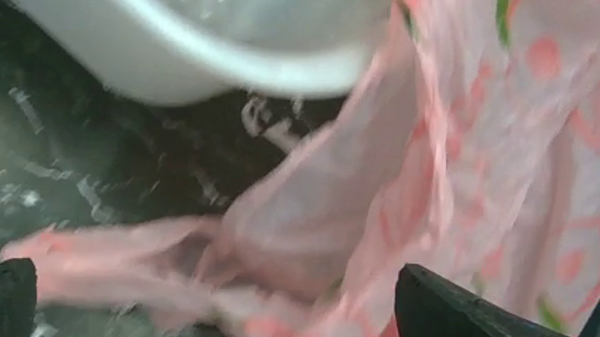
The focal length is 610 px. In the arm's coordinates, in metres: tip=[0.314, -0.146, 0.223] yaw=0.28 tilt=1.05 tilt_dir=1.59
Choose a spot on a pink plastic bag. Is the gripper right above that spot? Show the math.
Pink plastic bag: pixel (551, 96)
Going straight down, the gripper lands at: (64, 276)
Error right in the picture ≈ 0.211 m
Error up in the picture ≈ 0.089 m
Picture right, in the arm's axes = (cos(yaw), sin(yaw)) = (cos(0.28), sin(0.28)) = (0.961, 0.276)
Picture up, in the arm's axes = (-sin(yaw), cos(yaw)) = (-0.276, 0.961)
Move = error right · picture right + error up · picture up = 0.211 · (0.961, 0.276) + 0.089 · (-0.276, 0.961) = (0.178, 0.144) m
Goal = tip + move = (0.314, -0.146) + (0.178, 0.144) = (0.492, -0.002) m
Distance to move = √(0.178² + 0.144²) = 0.229 m
Lined up (within 0.02 m)? 0.229 ≥ 0.02, so no
